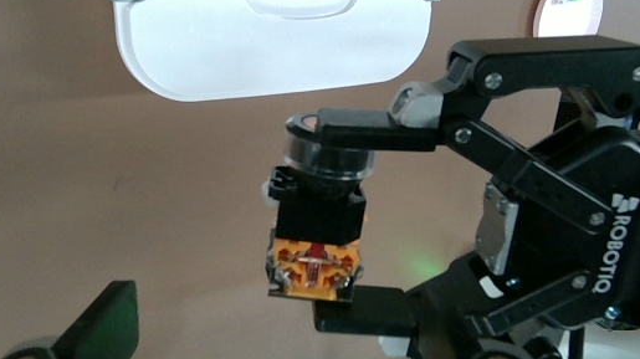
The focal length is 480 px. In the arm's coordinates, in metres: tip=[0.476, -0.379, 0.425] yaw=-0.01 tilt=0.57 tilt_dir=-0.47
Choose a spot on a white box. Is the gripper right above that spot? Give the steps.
White box: pixel (281, 52)
Spot straight below the gripper: (267, 295)
Gap right in the picture ≈ 0.140 m
Gap up in the picture ≈ 0.034 m
Picture right, in the arm's axes = (cos(yaw), sin(yaw)) = (cos(-0.01), sin(-0.01)) = (1.000, -0.010)
Picture up, in the arm's axes = (-sin(yaw), cos(yaw)) = (0.010, 1.000)
Move = gap right × picture right + gap up × picture up = 0.140 × (1.000, -0.010) + 0.034 × (0.010, 1.000) = (0.140, 0.033) m
New position = tip + move = (0.476, -0.379) + (0.140, 0.033) = (0.616, -0.346) m
Length of the move = √(0.140² + 0.033²) = 0.144 m
Lined up (within 0.02 m)? 0.144 ≥ 0.02, so no
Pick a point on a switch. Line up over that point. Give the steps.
Switch: pixel (316, 240)
Spot straight below the gripper: (267, 295)
Gap right in the picture ≈ 0.017 m
Gap up in the picture ≈ 0.019 m
Picture right, in the arm's axes = (cos(yaw), sin(yaw)) = (cos(-0.01), sin(-0.01)) = (1.000, -0.010)
Picture up, in the arm's axes = (-sin(yaw), cos(yaw)) = (0.010, 1.000)
Move = gap right × picture right + gap up × picture up = 0.017 × (1.000, -0.010) + 0.019 × (0.010, 1.000) = (0.017, 0.019) m
New position = tip + move = (0.476, -0.379) + (0.017, 0.019) = (0.493, -0.360) m
Length of the move = √(0.017² + 0.019²) = 0.025 m
Lined up already (within 0.02 m)? 0.025 ≥ 0.02, so no
